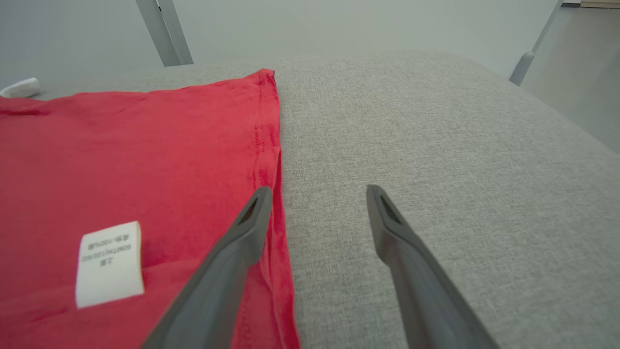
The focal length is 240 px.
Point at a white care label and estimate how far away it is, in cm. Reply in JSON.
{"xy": [108, 281], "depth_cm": 9.9}
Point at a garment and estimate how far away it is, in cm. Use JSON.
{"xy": [158, 158], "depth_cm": 16.5}
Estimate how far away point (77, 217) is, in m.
0.133
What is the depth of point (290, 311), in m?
0.101
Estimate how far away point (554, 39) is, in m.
0.690
